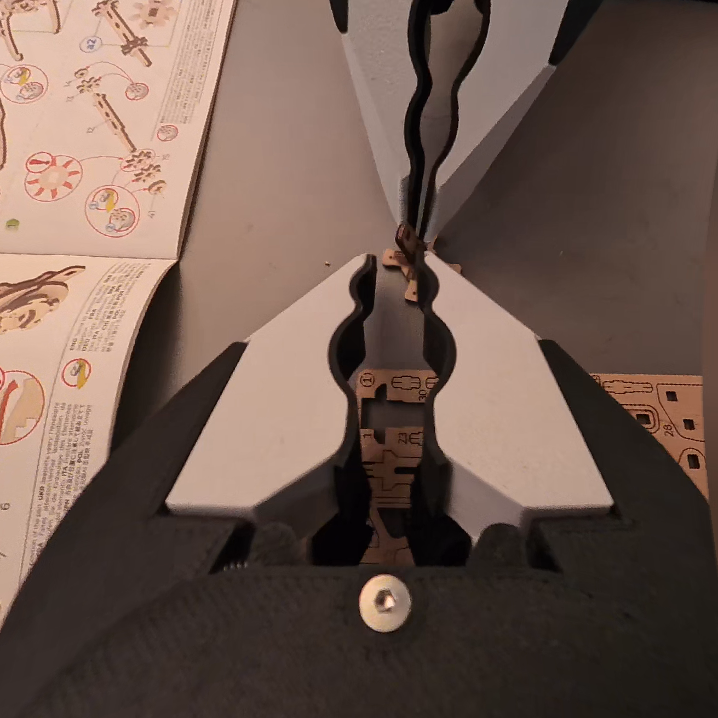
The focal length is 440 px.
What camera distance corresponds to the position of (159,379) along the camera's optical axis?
16.4 centimetres

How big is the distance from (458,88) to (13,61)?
0.691 feet

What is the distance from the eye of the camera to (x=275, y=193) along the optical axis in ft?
0.573

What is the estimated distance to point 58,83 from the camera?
0.193m

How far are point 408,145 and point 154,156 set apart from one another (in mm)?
115

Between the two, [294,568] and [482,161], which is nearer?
[294,568]

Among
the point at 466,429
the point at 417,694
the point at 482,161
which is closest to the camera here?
the point at 417,694

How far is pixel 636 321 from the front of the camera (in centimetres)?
15.1

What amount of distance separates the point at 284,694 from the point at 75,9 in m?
0.281

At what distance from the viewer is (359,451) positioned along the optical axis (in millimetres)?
87

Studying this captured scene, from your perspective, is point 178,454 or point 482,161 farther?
point 482,161

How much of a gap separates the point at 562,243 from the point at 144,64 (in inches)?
7.84

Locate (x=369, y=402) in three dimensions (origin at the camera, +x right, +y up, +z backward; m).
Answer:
(0.004, -0.014, -0.156)

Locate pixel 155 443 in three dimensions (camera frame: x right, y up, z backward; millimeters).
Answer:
(-33, -13, -80)

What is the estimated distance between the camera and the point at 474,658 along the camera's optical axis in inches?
1.97

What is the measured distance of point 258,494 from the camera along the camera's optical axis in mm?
71

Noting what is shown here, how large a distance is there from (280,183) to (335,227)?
31mm

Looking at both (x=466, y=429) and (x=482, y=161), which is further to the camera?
(x=482, y=161)

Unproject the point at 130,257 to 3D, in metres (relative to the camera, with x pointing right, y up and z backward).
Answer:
(-0.087, 0.040, -0.174)

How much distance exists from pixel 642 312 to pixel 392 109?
0.114 m

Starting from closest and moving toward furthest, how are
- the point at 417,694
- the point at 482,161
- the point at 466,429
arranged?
the point at 417,694, the point at 466,429, the point at 482,161

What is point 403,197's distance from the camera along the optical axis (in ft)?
0.446

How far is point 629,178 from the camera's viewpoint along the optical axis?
0.161 m
